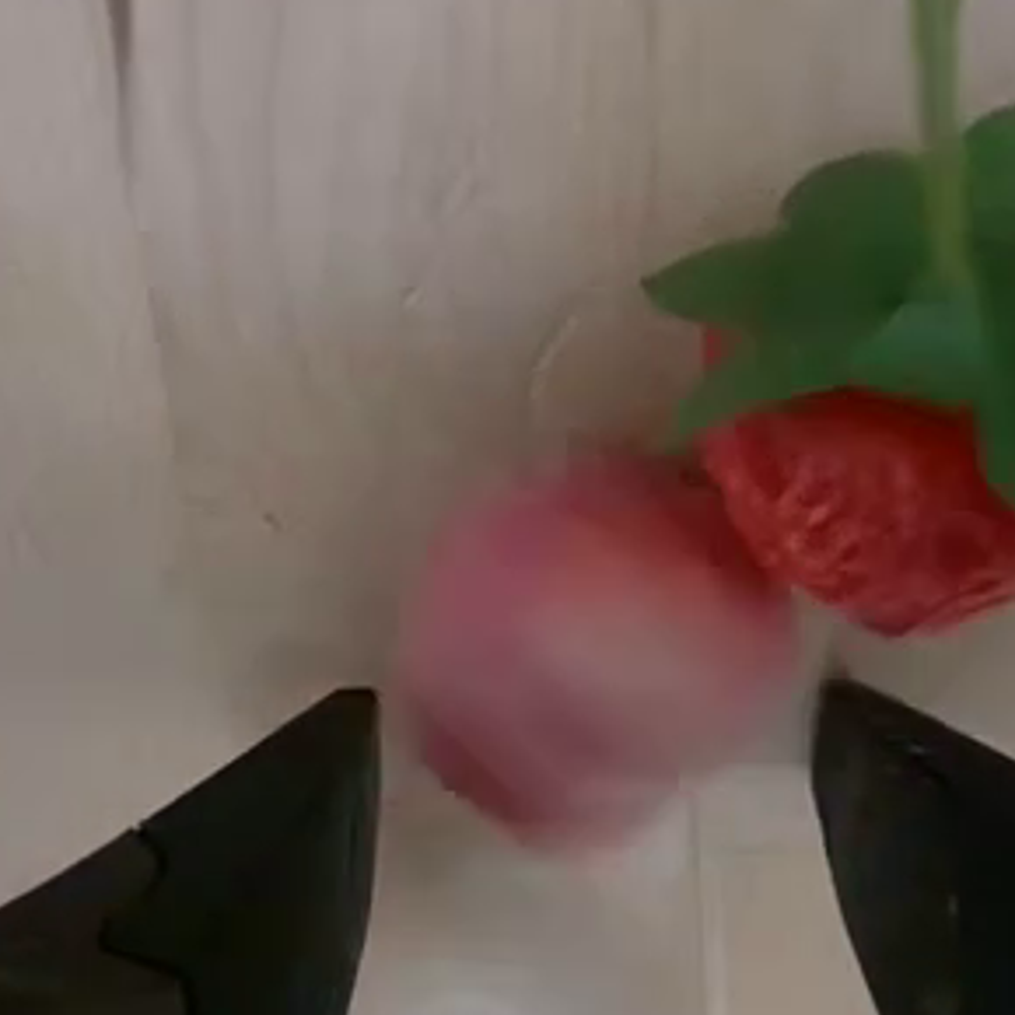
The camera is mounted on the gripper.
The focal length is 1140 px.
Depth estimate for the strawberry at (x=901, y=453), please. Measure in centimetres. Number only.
7.4
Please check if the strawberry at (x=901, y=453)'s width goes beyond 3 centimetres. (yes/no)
no
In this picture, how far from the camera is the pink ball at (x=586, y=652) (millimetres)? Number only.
90
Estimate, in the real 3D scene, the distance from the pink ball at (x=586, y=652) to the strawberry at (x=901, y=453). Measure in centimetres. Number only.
2.9
